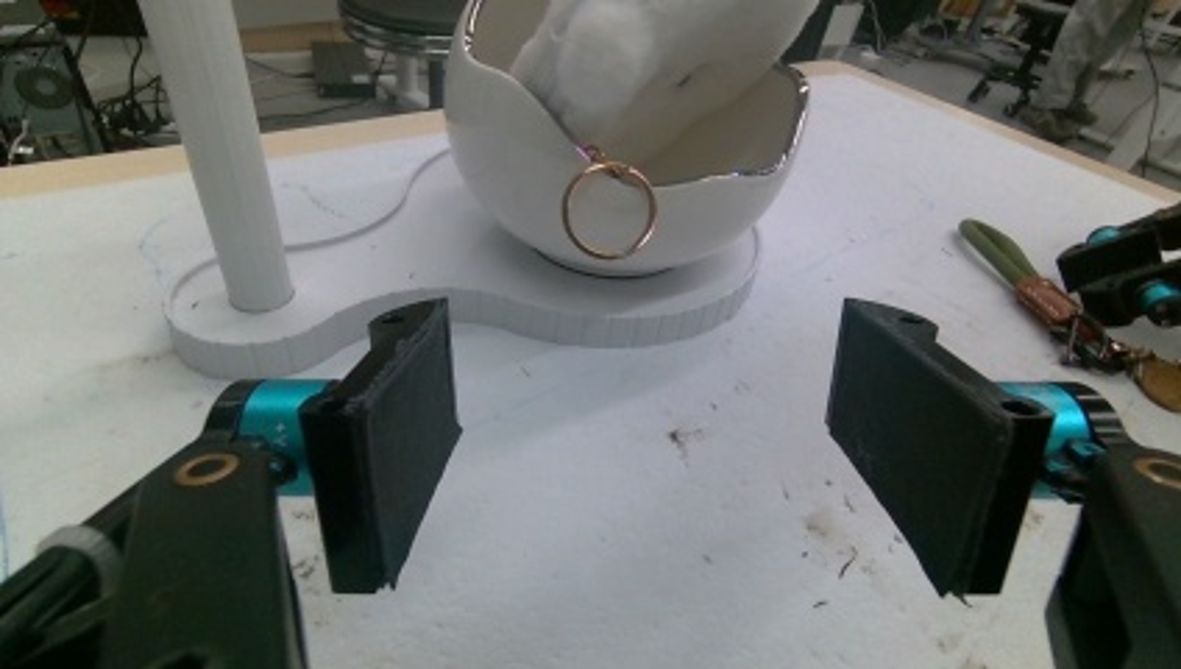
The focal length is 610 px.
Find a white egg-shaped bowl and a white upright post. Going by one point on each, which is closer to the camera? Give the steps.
White egg-shaped bowl: at (516, 154), depth ≈ 19.7 cm
White upright post: at (215, 154), depth ≈ 17.2 cm
Depths: 17.2 < 19.7
Closer: white upright post
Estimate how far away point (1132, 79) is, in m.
2.555
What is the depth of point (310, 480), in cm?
7.9
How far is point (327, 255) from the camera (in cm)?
23.5
